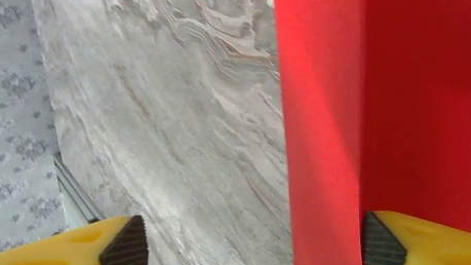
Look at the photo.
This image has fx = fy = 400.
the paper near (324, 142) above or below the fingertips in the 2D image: above
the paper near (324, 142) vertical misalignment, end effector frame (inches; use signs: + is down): 0.9
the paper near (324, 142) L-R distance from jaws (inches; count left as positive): -1.2
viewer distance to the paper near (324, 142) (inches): 6.6
